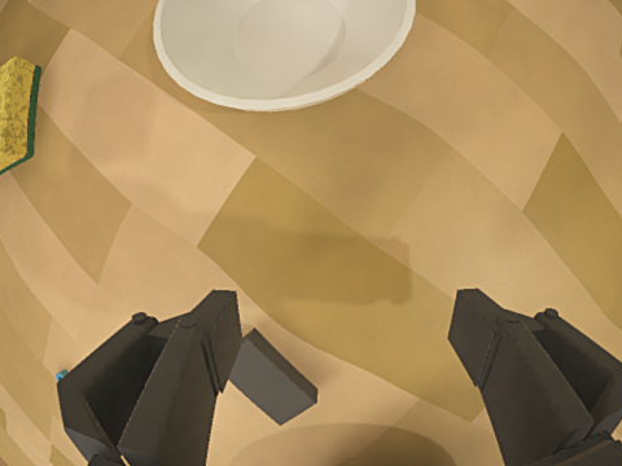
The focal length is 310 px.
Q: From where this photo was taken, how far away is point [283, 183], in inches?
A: Close to 4.9 inches.
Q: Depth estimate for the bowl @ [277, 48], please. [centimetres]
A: It's 11.6 centimetres away.
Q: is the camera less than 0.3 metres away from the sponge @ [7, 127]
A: Yes.
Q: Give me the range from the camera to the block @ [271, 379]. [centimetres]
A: Roughly 12.0 centimetres.
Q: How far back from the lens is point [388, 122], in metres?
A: About 0.120 metres from the camera.
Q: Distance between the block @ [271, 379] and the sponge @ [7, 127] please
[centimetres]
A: The distance is about 20.2 centimetres.
